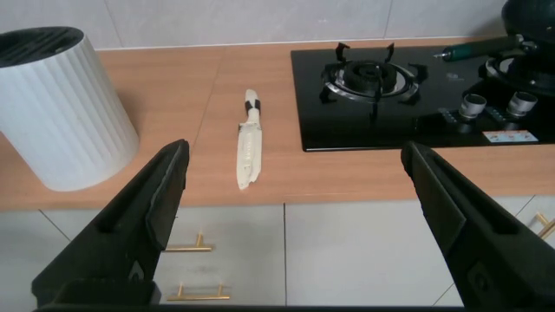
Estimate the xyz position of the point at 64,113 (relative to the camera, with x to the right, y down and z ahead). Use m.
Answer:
(-0.273, -0.054, 0.361)

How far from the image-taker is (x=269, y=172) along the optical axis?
0.451 m

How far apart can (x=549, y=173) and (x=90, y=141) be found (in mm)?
706

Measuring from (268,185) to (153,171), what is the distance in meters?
0.333

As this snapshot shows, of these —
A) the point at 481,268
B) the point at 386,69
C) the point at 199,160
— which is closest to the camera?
the point at 481,268

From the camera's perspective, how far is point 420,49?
2.567 feet

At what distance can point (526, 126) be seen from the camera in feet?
1.709

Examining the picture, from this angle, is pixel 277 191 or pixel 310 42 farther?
pixel 310 42

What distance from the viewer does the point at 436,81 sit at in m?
0.651

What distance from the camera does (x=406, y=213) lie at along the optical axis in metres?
0.462

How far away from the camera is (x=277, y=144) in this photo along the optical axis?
1.643ft

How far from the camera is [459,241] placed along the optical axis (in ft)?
0.292

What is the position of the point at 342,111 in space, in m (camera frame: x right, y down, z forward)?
(0.133, -0.089, 0.566)

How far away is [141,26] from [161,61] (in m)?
0.157

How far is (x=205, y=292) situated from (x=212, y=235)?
34.0 centimetres

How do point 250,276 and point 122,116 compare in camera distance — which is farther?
point 250,276

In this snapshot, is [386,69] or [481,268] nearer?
[481,268]

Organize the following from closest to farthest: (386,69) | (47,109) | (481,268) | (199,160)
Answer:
(481,268) < (47,109) < (199,160) < (386,69)

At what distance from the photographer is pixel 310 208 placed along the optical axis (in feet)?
1.488

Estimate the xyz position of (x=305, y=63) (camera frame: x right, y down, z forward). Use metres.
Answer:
(0.077, -0.237, 0.724)

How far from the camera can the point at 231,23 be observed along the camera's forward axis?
0.818 m

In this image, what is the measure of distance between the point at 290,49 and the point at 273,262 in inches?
22.60
